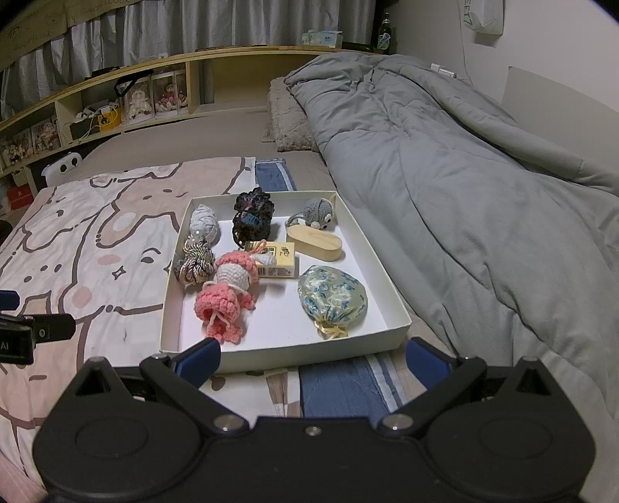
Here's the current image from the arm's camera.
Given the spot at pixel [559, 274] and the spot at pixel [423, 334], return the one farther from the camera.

The spot at pixel [423, 334].

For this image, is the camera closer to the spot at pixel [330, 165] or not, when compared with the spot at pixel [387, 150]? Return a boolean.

False

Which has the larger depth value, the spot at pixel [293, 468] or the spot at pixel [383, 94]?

The spot at pixel [383, 94].

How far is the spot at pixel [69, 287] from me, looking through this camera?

0.348 m.

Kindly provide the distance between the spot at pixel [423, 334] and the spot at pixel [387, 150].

0.395 m.

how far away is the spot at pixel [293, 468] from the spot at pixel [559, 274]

0.340 m.

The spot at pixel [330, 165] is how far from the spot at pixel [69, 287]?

0.609 m.

